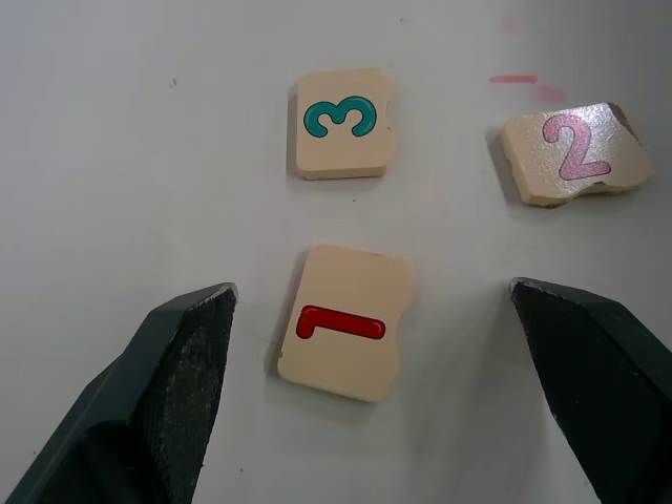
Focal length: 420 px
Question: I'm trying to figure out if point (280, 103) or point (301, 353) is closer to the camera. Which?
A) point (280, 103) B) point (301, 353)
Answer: B) point (301, 353)

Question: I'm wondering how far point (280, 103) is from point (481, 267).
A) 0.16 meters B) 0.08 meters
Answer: B) 0.08 meters

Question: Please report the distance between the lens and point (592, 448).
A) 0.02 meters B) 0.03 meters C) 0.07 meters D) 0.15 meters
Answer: C) 0.07 meters

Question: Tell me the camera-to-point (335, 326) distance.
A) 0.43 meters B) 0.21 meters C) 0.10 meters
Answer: C) 0.10 meters

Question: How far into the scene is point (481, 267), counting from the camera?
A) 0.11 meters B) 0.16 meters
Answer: A) 0.11 meters

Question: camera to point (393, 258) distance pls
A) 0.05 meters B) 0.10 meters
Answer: B) 0.10 meters

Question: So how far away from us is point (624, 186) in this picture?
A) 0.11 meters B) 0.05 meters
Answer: A) 0.11 meters

